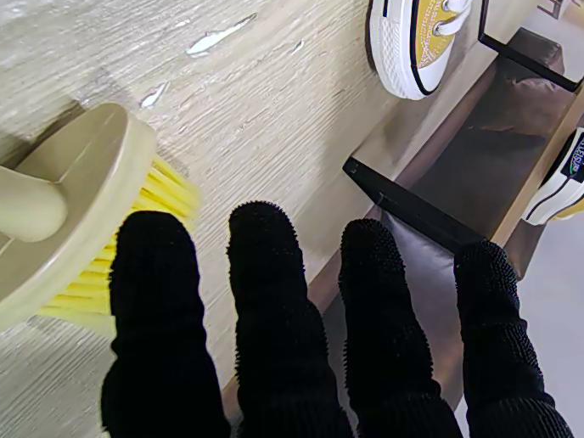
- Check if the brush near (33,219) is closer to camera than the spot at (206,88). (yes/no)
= yes
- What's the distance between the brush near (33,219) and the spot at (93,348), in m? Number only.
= 0.137
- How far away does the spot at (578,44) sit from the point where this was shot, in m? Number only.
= 0.832
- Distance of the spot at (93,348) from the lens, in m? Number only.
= 0.273
